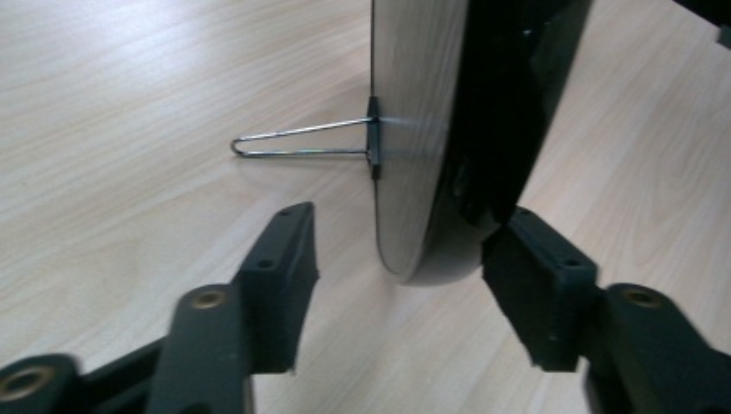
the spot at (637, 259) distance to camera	21.5 centimeters
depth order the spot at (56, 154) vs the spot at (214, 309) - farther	The spot at (56, 154)
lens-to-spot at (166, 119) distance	19.8 centimeters
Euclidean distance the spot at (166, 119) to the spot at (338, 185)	9.8 centimeters
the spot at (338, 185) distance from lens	19.9 centimeters
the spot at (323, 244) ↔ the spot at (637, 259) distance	18.2 centimeters
